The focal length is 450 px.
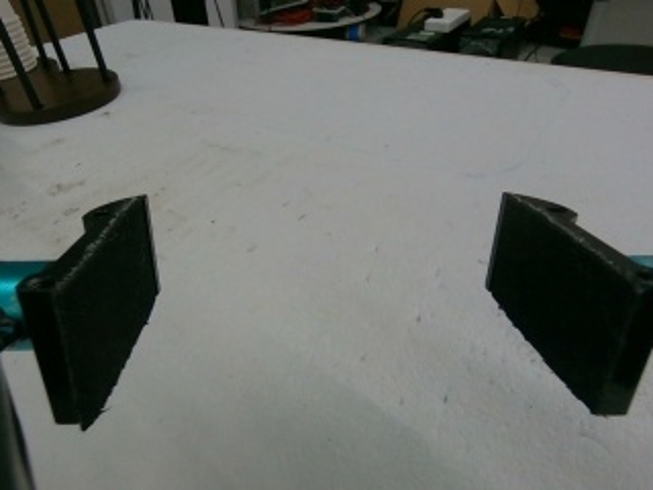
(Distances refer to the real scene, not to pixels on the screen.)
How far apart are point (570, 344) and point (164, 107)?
13.27 inches

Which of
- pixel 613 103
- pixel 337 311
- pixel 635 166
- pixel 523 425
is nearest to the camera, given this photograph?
pixel 523 425

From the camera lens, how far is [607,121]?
29.1 cm

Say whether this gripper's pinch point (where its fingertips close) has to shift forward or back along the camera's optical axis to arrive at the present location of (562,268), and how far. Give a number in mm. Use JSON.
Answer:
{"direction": "back", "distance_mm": 26}

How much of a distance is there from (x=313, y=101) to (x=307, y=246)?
175 mm

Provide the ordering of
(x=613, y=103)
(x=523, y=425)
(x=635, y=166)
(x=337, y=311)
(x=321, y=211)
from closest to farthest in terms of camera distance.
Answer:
(x=523, y=425) → (x=337, y=311) → (x=321, y=211) → (x=635, y=166) → (x=613, y=103)

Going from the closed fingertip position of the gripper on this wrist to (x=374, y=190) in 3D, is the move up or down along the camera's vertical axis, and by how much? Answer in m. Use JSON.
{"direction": "up", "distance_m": 0.035}

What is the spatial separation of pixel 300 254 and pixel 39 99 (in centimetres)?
29.3

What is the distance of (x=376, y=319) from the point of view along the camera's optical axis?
0.551 feet

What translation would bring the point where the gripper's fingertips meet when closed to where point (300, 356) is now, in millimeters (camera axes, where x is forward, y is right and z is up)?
(43, -8, -33)

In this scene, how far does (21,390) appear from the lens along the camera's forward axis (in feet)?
0.47

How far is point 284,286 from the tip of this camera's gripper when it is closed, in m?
0.07

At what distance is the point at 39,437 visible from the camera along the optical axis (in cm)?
13.1

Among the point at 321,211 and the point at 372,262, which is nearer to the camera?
the point at 372,262

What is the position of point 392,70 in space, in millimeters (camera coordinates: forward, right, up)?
(384, 56, 149)

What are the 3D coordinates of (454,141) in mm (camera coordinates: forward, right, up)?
(278, 77, 63)

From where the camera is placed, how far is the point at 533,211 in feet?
0.31

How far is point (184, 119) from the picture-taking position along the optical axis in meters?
0.32

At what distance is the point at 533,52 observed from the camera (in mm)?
1950

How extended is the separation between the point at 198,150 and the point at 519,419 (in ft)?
0.76

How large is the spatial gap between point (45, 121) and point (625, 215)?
1.254ft

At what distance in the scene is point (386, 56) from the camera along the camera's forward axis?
0.41 metres

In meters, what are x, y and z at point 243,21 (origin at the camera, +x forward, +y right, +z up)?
(2.591, -0.493, 1.328)

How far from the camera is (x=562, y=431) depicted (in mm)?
134

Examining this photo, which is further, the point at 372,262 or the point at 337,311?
the point at 372,262

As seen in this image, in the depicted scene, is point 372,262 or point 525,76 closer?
point 372,262

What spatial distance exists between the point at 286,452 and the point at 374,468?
25 mm
